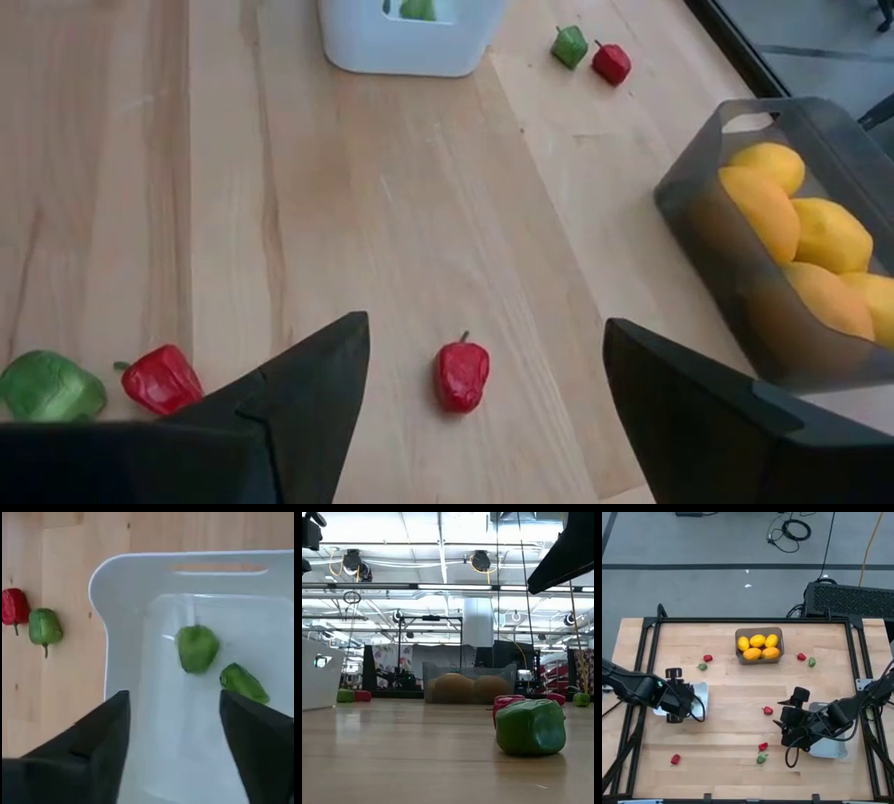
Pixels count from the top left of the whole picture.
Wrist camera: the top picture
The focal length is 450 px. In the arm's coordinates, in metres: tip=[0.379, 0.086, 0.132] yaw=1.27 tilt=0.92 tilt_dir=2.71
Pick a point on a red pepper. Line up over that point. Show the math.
Red pepper: pixel (464, 374)
Where the gripper would land: (420, 437)
Error right in the image ≈ 0.020 m
Error up in the image ≈ 0.028 m
Image right, in the arm's axes = (cos(yaw), sin(yaw)) = (cos(1.27), sin(1.27)) = (0.296, 0.955)
Image up, in the arm's axes = (-sin(yaw), cos(yaw)) = (-0.955, 0.296)
Move = error right × image right + error up × image up = 0.020 × (0.296, 0.955) + 0.028 × (-0.955, 0.296) = (-0.021, 0.027) m
Goal = tip + move = (0.379, 0.086) + (-0.021, 0.027) = (0.358, 0.113) m
Distance to move = √((-0.021)² + 0.027²) = 0.034 m
Lined up before moving (within 0.02 m)? 0.034 ≥ 0.02, so no
